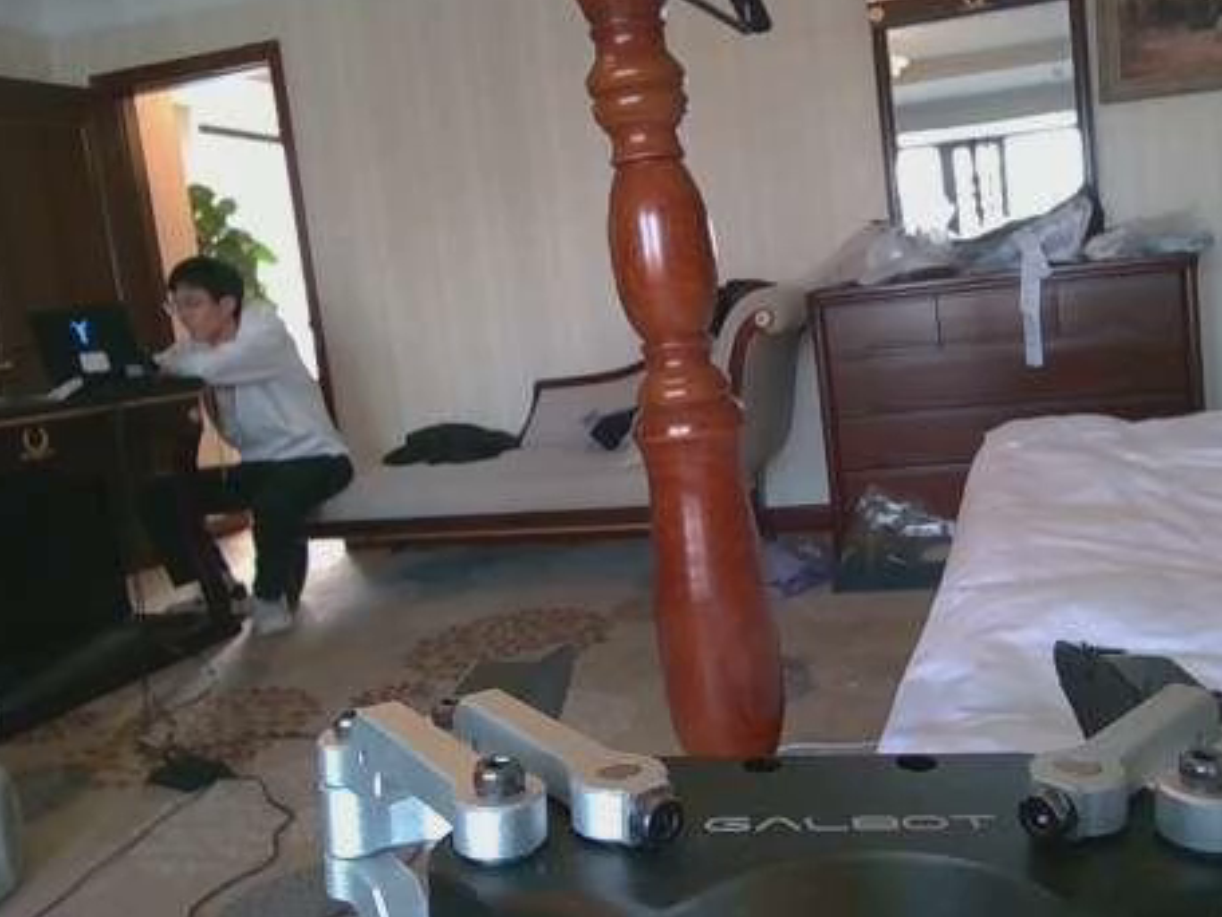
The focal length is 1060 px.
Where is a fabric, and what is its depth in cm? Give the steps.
Location: (269, 414)
Edge pixels: (216, 423), (307, 372)
Size in pixels = sqrt((307 - 216)^2 + (423 - 372)^2) = 104 px
Physical size ≈ 32.6 cm
Distance = focal length * physical size / size in pixels = 1060 * 32.6 / 104 = 332.3 cm
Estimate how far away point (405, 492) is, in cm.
357.3
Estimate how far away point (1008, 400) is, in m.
3.291
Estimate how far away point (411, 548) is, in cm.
433.5
